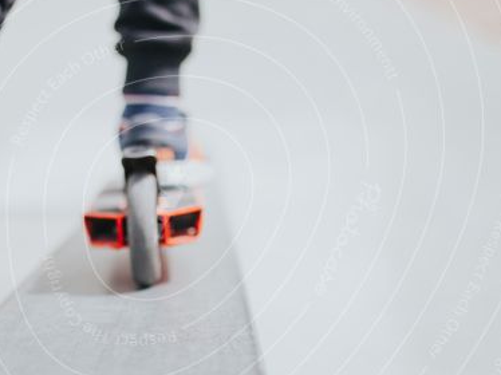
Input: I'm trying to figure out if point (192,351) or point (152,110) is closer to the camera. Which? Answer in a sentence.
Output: Point (192,351) is the nearer one.
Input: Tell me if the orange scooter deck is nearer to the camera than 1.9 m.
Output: Yes
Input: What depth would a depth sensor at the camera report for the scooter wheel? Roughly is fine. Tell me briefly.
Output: 1.4 m.
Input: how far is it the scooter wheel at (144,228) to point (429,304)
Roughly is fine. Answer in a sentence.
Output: The distance is about 0.3 m.
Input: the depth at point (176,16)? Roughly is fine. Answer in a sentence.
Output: Point (176,16) sits about 1.4 m away.
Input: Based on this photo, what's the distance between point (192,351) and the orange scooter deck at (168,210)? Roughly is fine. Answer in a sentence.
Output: It's about 0.2 m.
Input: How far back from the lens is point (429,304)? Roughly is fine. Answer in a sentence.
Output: The depth is 1.4 m.
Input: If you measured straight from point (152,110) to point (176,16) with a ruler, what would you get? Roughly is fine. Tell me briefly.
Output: Estimated: 0.1 m.
